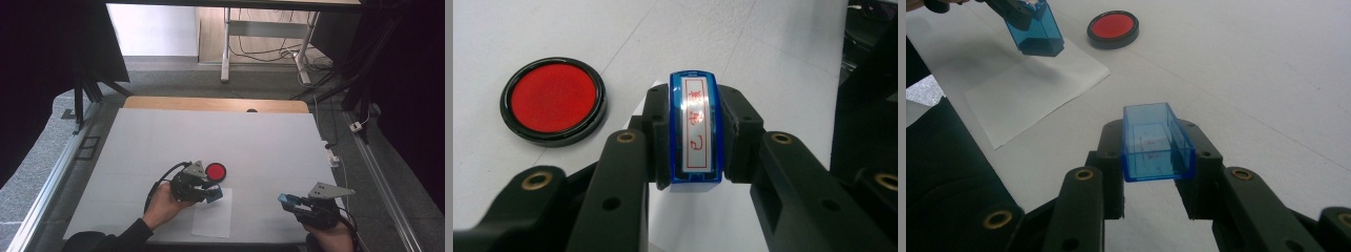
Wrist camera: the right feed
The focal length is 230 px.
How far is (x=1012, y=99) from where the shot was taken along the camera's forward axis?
26.2 cm

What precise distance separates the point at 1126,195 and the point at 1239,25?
25.2 centimetres

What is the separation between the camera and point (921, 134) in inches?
10.75

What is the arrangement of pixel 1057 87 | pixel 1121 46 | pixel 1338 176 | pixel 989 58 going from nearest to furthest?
1. pixel 1338 176
2. pixel 1057 87
3. pixel 1121 46
4. pixel 989 58

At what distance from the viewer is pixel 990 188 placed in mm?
202

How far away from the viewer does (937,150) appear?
0.780 ft

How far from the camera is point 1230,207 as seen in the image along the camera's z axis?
0.208 ft

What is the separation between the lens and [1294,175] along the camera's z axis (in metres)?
0.18

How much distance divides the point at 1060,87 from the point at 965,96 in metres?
0.12

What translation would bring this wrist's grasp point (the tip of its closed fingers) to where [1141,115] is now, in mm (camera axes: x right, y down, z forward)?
(-1, -12, 15)

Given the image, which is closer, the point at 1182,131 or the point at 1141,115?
the point at 1182,131

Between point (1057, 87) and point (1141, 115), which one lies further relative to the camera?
point (1057, 87)

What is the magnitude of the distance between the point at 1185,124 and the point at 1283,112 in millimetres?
161

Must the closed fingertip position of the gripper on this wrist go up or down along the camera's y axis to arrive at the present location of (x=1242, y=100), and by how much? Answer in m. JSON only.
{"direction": "up", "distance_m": 0.031}

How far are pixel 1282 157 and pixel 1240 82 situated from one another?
0.287ft

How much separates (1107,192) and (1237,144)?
6.15 inches

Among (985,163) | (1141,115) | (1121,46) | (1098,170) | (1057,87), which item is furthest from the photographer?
(1121,46)

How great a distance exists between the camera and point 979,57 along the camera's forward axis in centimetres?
31.6

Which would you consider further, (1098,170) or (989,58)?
(989,58)

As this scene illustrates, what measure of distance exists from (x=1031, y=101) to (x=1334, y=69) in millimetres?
319

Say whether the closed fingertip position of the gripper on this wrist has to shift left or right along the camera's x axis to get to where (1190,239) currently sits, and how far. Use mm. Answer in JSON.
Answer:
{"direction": "right", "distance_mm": 36}

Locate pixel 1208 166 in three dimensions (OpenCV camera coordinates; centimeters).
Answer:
(2.6, 1.3, 7.4)

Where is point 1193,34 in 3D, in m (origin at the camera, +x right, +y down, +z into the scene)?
(0.083, -0.115, 0.287)

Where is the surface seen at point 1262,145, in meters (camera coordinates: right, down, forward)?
(0.114, 0.017, 0.193)

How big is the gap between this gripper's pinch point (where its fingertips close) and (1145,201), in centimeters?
8.6

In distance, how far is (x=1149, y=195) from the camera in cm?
18.1

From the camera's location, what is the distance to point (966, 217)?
0.19m
